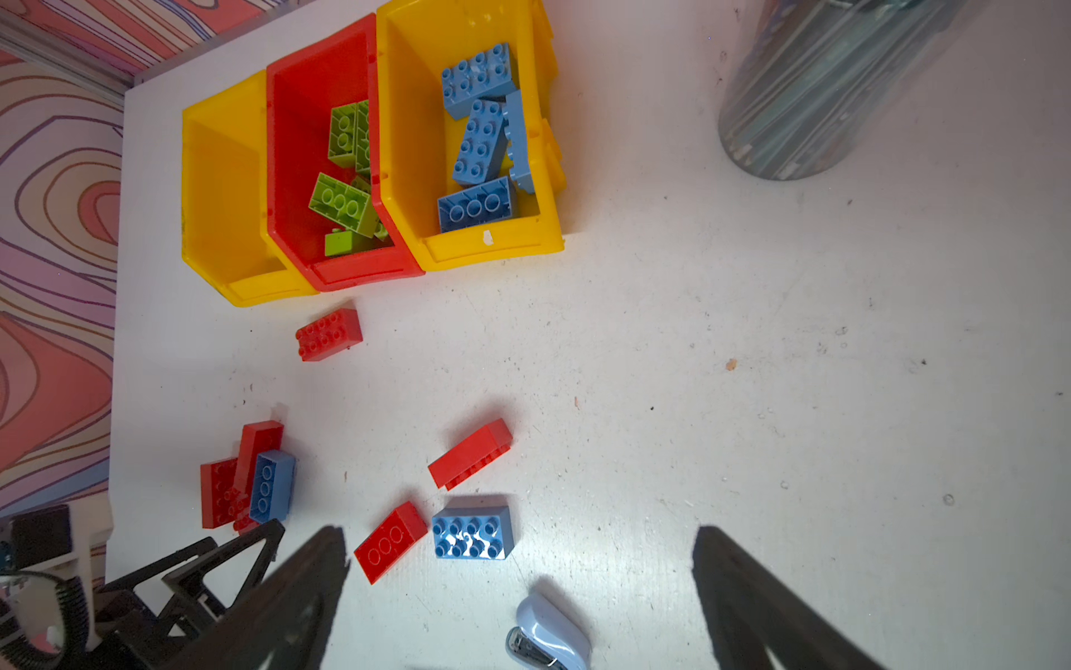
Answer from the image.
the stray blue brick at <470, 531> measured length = 6.6 cm
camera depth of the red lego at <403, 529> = 32.5 cm
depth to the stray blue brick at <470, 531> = 29.9 cm
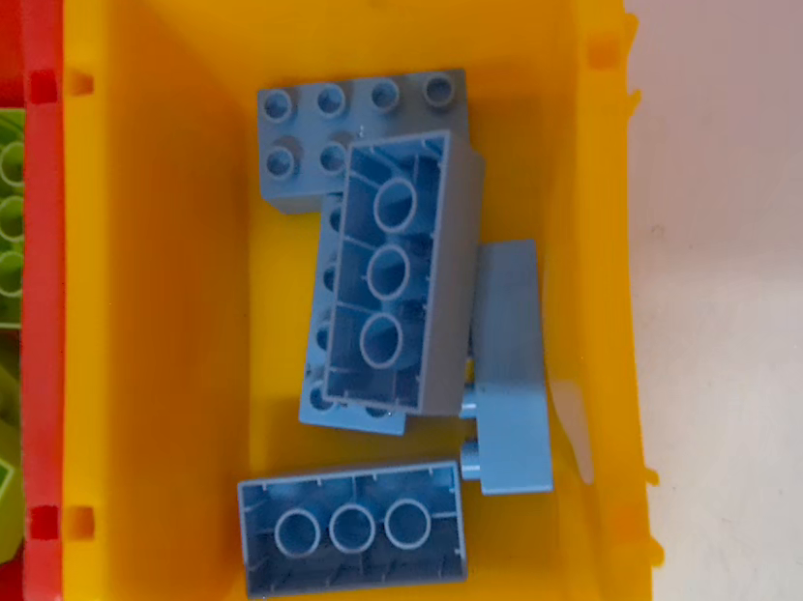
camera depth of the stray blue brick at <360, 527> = 19.1 cm
